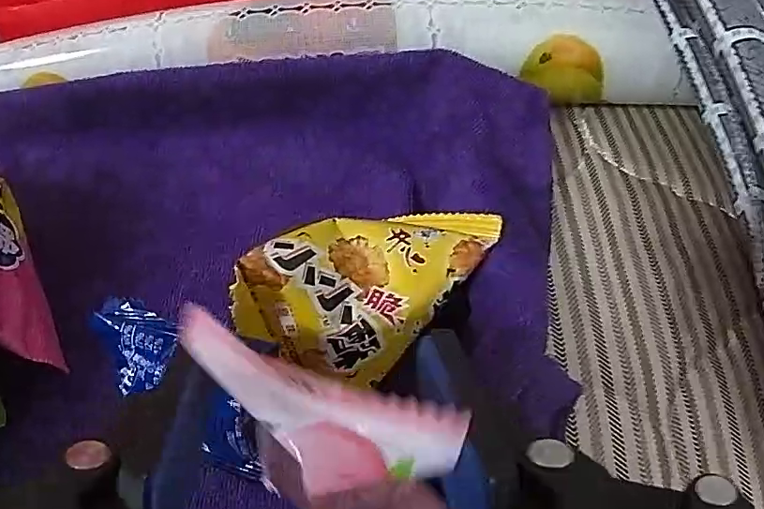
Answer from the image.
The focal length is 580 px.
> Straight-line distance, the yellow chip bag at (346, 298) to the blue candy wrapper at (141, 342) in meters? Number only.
0.055
